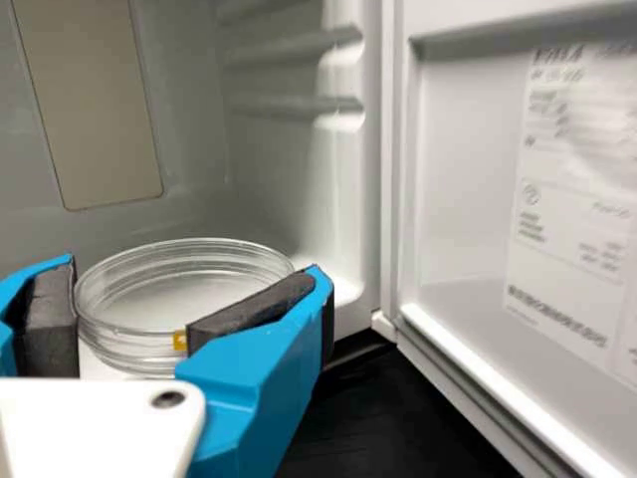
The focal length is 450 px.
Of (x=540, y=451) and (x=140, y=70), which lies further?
(x=140, y=70)

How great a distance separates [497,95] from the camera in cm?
20.9

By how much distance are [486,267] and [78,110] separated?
42.8 cm

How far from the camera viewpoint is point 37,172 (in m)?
0.459

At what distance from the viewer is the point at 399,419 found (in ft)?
1.159

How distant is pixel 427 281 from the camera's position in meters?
0.309

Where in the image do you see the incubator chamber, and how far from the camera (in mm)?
(279, 149), 444 mm

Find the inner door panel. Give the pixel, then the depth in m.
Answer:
(498, 219), 0.224 m

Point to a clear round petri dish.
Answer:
(168, 298)

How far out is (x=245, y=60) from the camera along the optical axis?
47.2 cm

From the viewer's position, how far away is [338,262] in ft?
1.278

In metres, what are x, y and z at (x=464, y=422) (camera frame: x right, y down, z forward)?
(0.115, 0.143, 0.344)

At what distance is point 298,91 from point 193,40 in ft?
0.642

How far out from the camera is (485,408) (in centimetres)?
27.5

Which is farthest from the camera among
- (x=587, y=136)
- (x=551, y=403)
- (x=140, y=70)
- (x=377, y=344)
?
(x=140, y=70)

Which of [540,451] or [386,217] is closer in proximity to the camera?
[540,451]

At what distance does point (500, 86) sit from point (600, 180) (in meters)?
0.065

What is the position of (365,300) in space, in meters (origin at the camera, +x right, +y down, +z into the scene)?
(0.043, 0.054, 0.374)

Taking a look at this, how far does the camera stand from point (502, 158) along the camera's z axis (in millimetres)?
213

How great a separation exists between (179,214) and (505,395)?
0.425 meters
